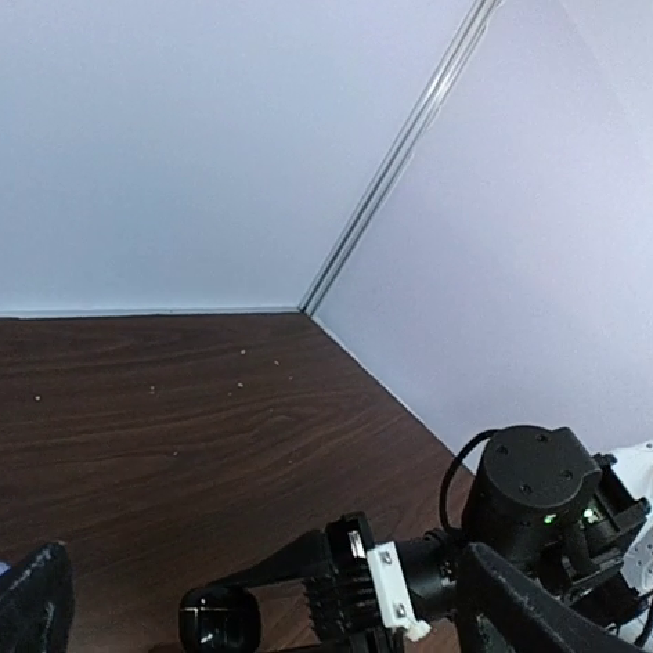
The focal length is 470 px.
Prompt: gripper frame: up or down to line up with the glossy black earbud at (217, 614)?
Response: down

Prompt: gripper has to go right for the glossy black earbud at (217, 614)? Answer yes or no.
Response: No

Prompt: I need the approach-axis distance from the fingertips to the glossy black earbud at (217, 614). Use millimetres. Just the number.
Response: 82

